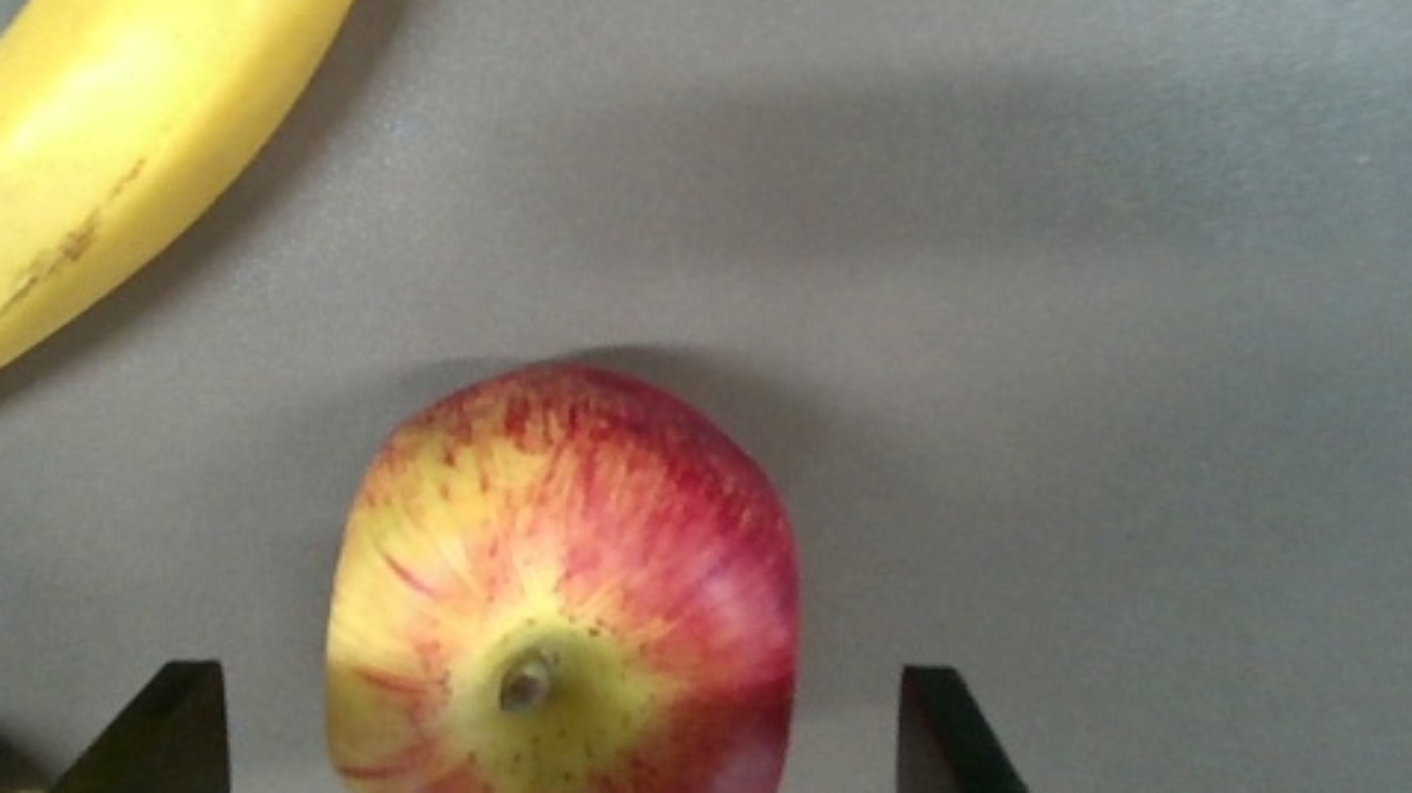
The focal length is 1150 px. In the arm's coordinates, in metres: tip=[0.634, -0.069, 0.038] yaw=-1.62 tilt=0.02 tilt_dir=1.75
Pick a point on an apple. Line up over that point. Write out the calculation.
Apple: pixel (561, 632)
Going straight down, the gripper lands at: (562, 730)
Gap right in the picture: about 0.002 m
Gap up in the picture: about 0.022 m
Picture right, in the arm's axes = (cos(yaw), sin(yaw)) = (cos(-1.62), sin(-1.62)) = (-0.049, -0.999)
Picture up, in the arm's axes = (-sin(yaw), cos(yaw)) = (0.999, -0.049)
Move = gap right * picture right + gap up * picture up = 0.002 * (-0.049, -0.999) + 0.022 * (0.999, -0.049) = (0.022, -0.003) m
New position = tip + move = (0.634, -0.069) + (0.022, -0.003) = (0.656, -0.072) m
Length of the move = sqrt(0.022^2 + (-0.003)^2) = 0.022 m
Lined up before the move (within 0.02 m)? 0.022 >= 0.02, so no
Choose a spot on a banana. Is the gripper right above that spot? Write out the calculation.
Banana: pixel (66, 81)
Going straight down, the gripper lands at: (562, 730)
Gap right in the picture: about -0.068 m
Gap up in the picture: about 0.094 m
Picture right, in the arm's axes = (cos(yaw), sin(yaw)) = (cos(-1.62), sin(-1.62)) = (-0.049, -0.999)
Picture up, in the arm's axes = (-sin(yaw), cos(yaw)) = (0.999, -0.049)
Move = gap right * picture right + gap up * picture up = -0.068 * (-0.049, -0.999) + 0.094 * (0.999, -0.049) = (0.097, 0.063) m
New position = tip + move = (0.634, -0.069) + (0.097, 0.063) = (0.731, -0.006) m
Length of the move = sqrt(0.097^2 + 0.063^2) = 0.116 m
Lined up (within 0.02 m)? 0.116 >= 0.02, so no
